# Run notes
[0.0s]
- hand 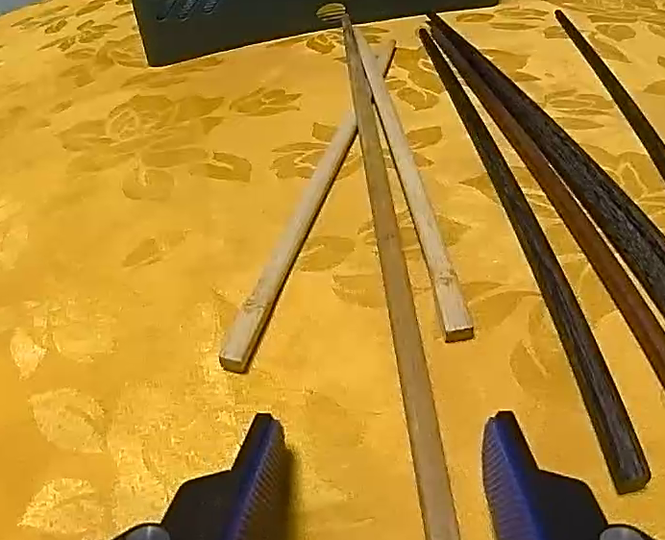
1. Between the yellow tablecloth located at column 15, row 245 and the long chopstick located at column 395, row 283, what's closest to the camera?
The long chopstick.
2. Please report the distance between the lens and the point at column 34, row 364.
Approx. 15.7 centimeters.
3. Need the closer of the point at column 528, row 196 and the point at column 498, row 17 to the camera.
The point at column 528, row 196.
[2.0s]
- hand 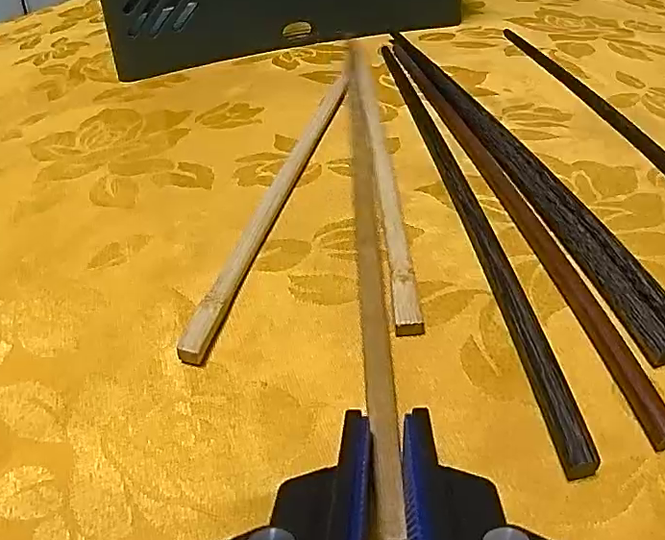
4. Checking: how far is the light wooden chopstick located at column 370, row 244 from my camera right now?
Approx. 18.1 centimeters.
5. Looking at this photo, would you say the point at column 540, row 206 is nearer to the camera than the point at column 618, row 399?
No.
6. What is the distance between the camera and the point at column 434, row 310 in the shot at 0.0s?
Approx. 15.6 centimeters.
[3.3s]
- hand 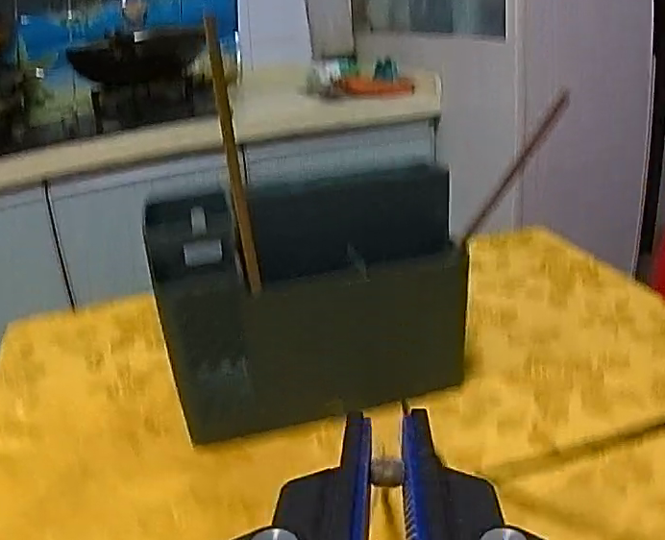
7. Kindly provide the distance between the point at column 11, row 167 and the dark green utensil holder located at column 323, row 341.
Approx. 79.7 centimeters.
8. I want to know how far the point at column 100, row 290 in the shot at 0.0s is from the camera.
Approx. 17.7 centimeters.
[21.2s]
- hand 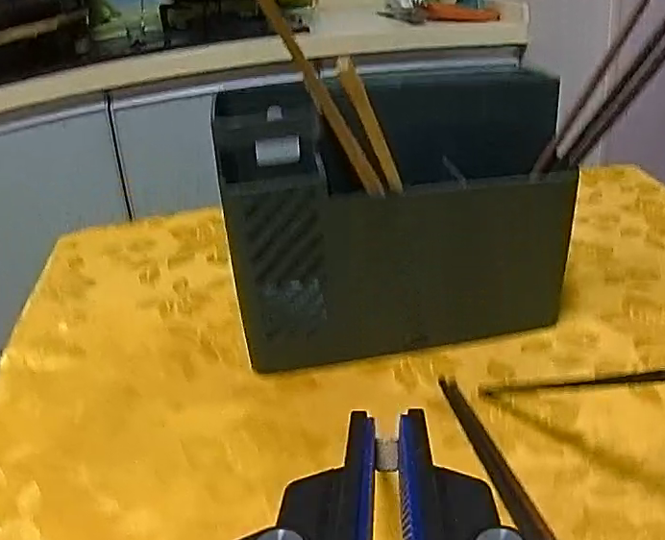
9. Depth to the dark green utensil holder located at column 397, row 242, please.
Approx. 33.0 centimeters.
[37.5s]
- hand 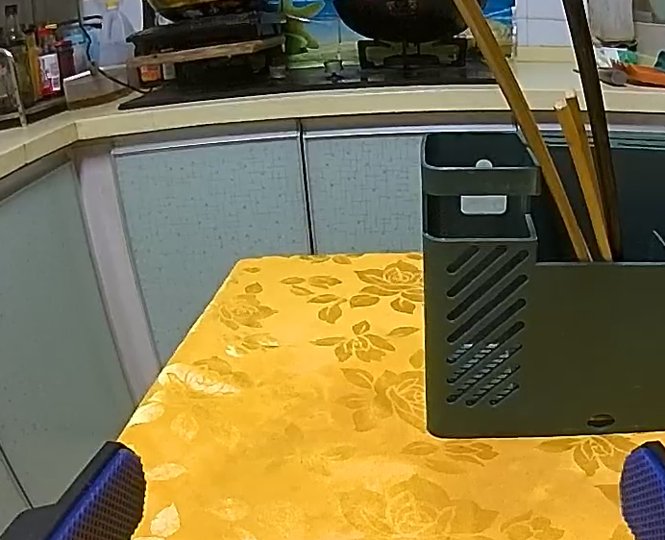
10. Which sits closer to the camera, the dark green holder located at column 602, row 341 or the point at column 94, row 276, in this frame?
The dark green holder located at column 602, row 341.
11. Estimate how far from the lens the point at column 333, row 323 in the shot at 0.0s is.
Approx. 15.7 centimeters.
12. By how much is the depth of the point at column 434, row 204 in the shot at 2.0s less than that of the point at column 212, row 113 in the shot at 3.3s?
89.6 centimeters.
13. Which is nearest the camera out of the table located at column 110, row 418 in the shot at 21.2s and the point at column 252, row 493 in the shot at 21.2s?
The point at column 252, row 493 in the shot at 21.2s.
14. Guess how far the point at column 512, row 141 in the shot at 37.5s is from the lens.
Approx. 32.3 centimeters.
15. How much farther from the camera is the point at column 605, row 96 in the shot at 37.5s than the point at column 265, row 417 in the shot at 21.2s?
55.4 centimeters.
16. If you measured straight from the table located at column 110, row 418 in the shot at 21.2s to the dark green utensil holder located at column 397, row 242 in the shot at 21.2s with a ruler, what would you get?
Approx. 20.1 centimeters.
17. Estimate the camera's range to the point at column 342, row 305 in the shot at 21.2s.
Approx. 34.7 centimeters.
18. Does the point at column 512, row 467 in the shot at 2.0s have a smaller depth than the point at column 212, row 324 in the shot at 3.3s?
Yes.
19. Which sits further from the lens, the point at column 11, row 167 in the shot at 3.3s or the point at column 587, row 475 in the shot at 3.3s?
The point at column 11, row 167 in the shot at 3.3s.
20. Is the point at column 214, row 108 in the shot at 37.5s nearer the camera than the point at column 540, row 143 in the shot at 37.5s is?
No.
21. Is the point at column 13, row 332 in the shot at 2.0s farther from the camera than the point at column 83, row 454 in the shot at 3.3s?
No.
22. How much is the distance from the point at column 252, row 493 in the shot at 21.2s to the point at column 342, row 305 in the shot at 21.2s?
Approx. 12.1 centimeters.
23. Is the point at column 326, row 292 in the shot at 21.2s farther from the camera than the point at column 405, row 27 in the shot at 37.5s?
No.
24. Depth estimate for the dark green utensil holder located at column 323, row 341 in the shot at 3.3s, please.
Approx. 38.6 centimeters.
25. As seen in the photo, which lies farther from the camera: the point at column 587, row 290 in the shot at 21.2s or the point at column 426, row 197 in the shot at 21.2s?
The point at column 587, row 290 in the shot at 21.2s.
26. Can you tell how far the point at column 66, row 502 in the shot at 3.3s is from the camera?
Approx. 34.7 centimeters.
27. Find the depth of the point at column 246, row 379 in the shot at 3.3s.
Approx. 38.2 centimeters.
